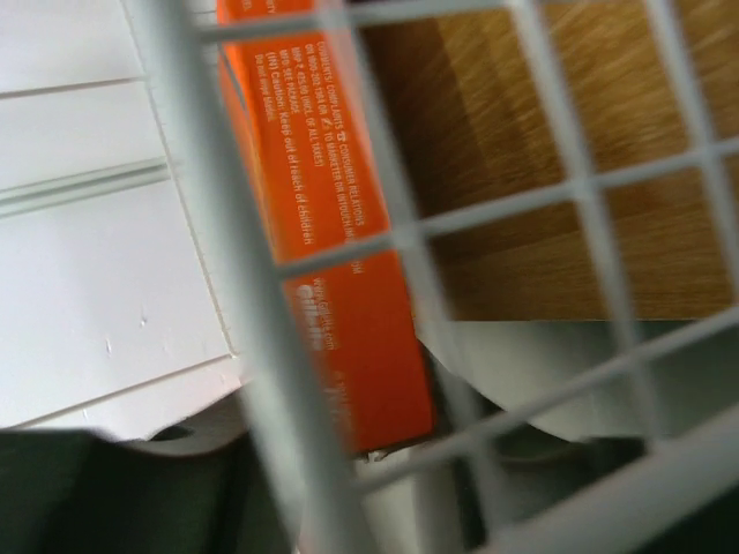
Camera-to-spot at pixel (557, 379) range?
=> Around 128 mm
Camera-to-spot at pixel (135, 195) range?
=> Around 688 mm
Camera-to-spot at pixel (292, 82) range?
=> Around 92 mm
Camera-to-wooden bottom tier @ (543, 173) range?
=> Around 93 mm
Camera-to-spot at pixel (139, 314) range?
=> Around 687 mm
